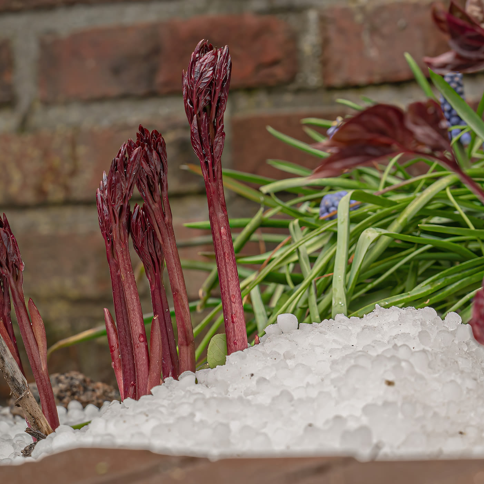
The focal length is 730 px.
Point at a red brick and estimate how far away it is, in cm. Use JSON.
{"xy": [162, 57], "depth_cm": 64.5}
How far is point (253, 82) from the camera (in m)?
0.639
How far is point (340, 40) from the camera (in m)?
0.625
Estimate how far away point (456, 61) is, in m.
0.278
